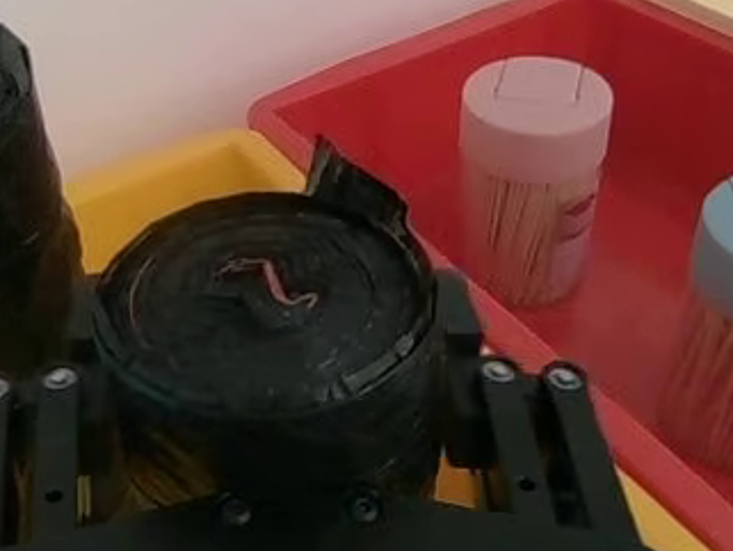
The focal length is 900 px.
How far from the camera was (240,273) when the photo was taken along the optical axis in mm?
147

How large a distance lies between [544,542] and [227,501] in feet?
0.139

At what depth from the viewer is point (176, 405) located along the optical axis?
0.131 meters

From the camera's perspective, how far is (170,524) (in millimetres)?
119

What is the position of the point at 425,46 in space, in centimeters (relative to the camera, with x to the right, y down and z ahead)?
(2.5, -9.8, 38.4)

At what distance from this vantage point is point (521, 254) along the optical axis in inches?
13.51

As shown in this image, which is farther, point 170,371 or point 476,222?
point 476,222

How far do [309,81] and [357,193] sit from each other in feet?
0.708

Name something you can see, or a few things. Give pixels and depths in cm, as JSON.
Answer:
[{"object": "garbage bag", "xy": [268, 321], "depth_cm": 14.1}]

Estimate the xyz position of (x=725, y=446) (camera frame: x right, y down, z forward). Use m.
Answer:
(0.111, 0.053, 0.298)

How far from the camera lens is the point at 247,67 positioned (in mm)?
380

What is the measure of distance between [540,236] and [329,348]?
0.695ft

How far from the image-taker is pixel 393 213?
6.13 inches

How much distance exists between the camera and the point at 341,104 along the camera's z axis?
1.198 ft

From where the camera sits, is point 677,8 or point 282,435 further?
point 677,8

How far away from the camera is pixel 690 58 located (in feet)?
1.252

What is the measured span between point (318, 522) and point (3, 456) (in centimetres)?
5.2
